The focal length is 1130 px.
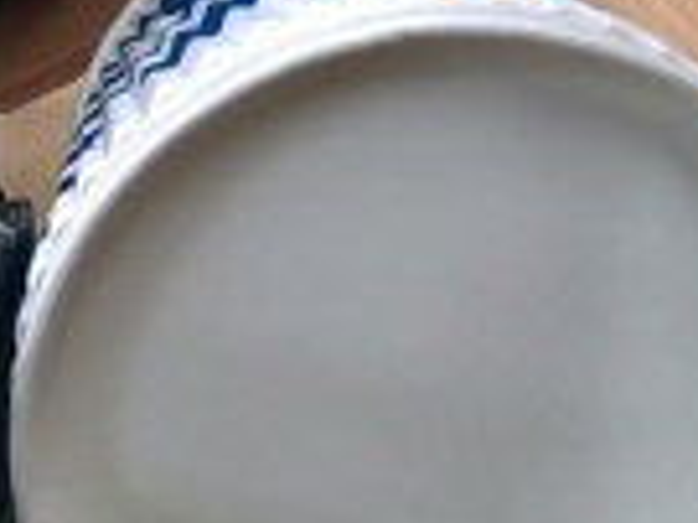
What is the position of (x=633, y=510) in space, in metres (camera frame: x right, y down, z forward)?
(0.019, 0.016, 0.077)

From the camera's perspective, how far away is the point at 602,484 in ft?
0.25

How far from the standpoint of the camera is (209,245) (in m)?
0.07

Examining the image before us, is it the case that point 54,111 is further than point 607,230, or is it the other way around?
point 54,111

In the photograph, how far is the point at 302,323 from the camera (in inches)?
2.82

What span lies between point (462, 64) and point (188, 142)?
1.7 cm

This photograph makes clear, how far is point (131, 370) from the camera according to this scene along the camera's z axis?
0.234ft

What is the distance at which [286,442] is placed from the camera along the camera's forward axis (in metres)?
0.07

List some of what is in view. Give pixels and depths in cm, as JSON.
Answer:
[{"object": "cup", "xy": [442, 447], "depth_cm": 7.4}]

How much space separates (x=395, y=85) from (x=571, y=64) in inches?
0.41

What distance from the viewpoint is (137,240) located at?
0.228 feet

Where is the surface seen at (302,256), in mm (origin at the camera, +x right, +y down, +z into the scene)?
(-3, 0, 70)

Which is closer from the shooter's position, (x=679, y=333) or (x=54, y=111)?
(x=679, y=333)

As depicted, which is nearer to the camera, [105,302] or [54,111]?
[105,302]

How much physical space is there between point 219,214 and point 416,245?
0.041ft

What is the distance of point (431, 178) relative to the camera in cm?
7.0

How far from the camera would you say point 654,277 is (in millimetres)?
73

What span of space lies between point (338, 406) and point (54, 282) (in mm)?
20
